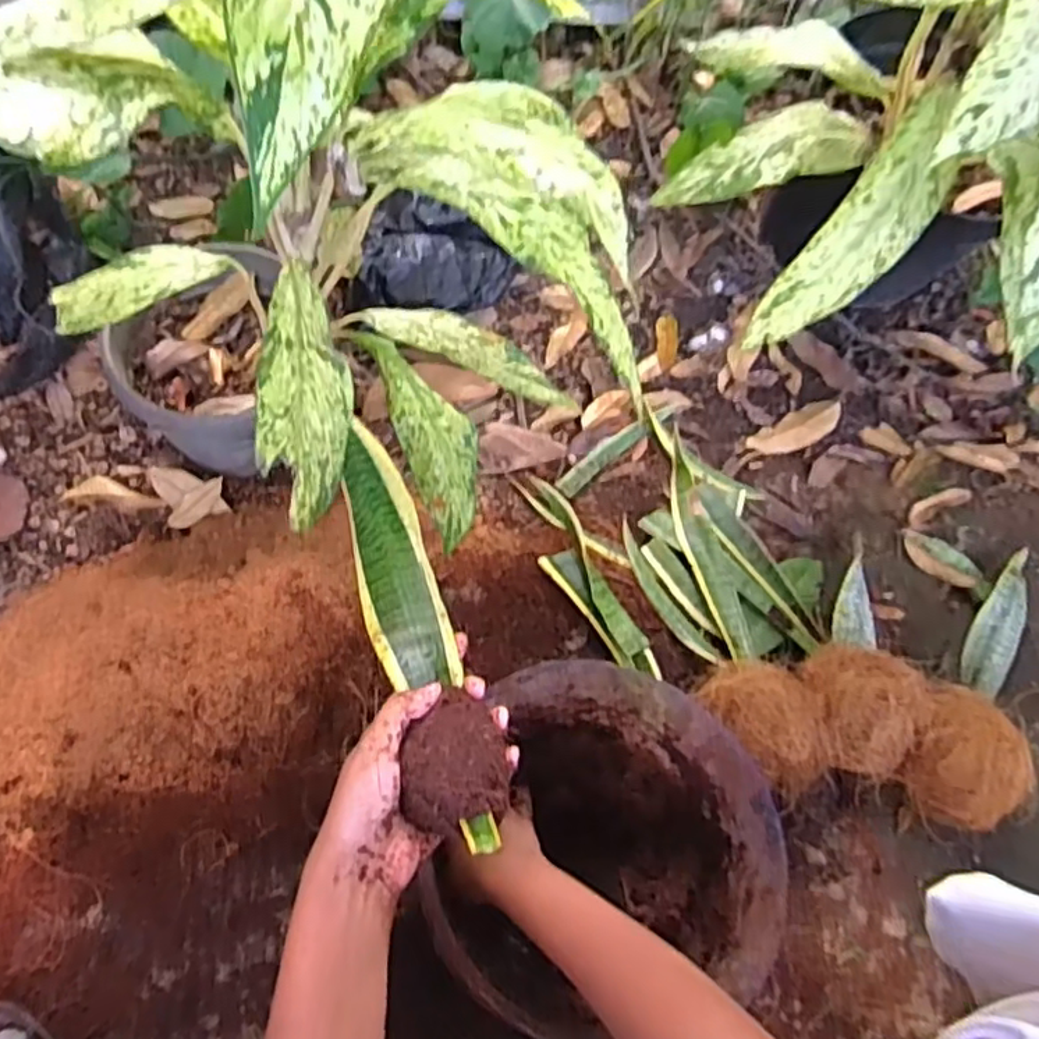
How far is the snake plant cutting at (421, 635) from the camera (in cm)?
53.0
